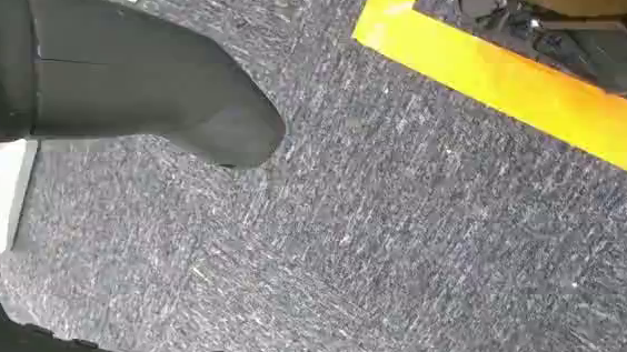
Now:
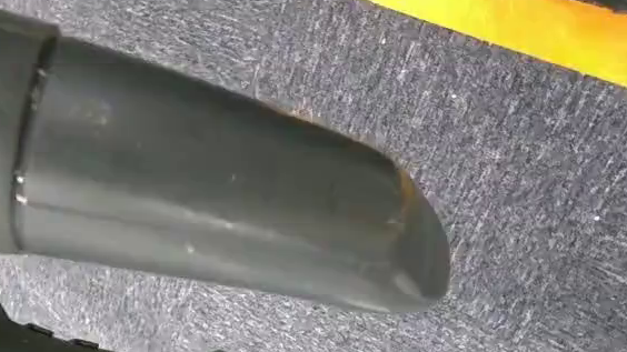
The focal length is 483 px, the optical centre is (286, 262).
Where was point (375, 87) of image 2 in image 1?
[374, 133]
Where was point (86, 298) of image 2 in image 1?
[68, 303]
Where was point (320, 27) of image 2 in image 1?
[327, 69]
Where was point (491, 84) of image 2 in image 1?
[485, 145]
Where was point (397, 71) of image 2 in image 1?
[396, 121]
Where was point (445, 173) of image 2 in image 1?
[433, 224]
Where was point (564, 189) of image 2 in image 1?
[546, 253]
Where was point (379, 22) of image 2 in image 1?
[384, 72]
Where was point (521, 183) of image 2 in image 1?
[506, 243]
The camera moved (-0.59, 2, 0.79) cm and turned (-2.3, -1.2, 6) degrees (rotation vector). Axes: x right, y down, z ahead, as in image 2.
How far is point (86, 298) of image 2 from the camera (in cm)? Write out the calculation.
Same point in image 1: (68, 303)
Lens distortion: small
Without the rotation = (68, 303) rotated by (2.3, 1.2, -6) degrees = (85, 305)
Shift in y = 305 - 298 = 7 px, too small to triangulate
Estimated depth ≈ 115.2 cm
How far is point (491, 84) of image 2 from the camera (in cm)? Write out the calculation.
Same point in image 1: (485, 145)
Lens distortion: small
Without the rotation = (485, 145) rotated by (2.3, 1.2, -6) degrees = (485, 102)
Shift in y = 102 - 84 = 18 px
Pixels from centre = 102 - 262 = -160 px
Depth = (focal length * move down - pixels from centre * move ahead) / shift = (483 * 2 - (-160) * 0.79) / 18 = (966 - (-126.4)) / 18 = 1092.4 / 18 = 60.7 cm
